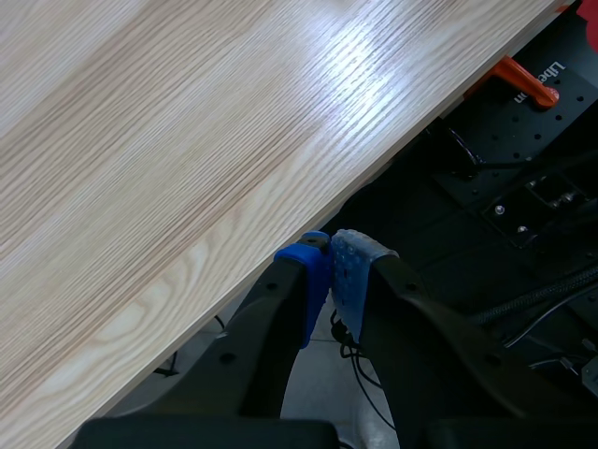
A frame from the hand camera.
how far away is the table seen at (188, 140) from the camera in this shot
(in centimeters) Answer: The camera is 22.9 cm from the table seen at (188, 140).
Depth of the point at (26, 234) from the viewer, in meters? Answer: 0.244 m, roughly.
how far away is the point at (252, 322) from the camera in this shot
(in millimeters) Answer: That's 75 mm.
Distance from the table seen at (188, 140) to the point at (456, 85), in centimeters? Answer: That's roughly 16.0 cm.
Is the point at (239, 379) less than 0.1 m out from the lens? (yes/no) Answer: Yes
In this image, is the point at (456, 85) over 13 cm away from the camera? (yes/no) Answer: Yes
